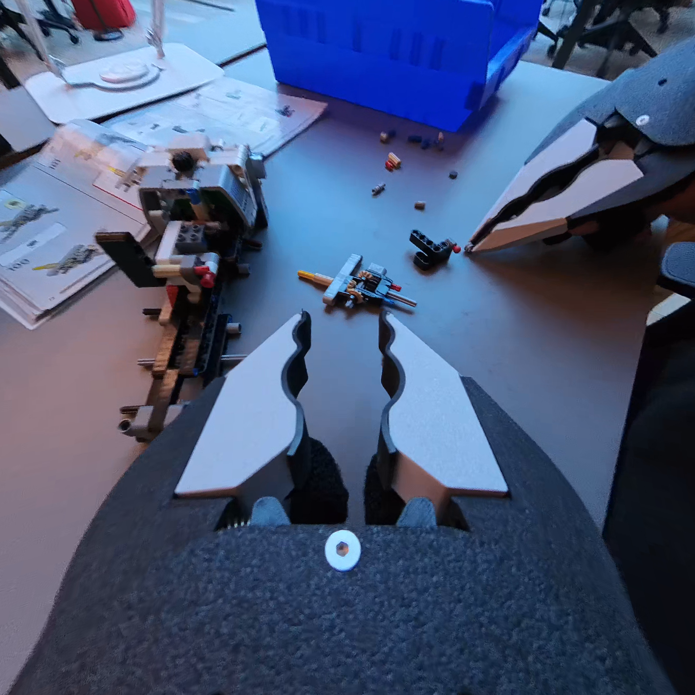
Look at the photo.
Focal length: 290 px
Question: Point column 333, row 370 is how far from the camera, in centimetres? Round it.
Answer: That's 19 cm.

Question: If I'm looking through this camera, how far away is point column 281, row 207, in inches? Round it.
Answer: About 11 in.

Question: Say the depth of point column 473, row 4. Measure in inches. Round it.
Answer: Around 10 in.

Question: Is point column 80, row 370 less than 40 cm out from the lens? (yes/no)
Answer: yes

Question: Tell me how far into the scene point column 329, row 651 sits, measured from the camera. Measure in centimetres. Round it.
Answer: Roughly 4 cm from the viewpoint.

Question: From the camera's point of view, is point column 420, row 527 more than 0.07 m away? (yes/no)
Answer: no

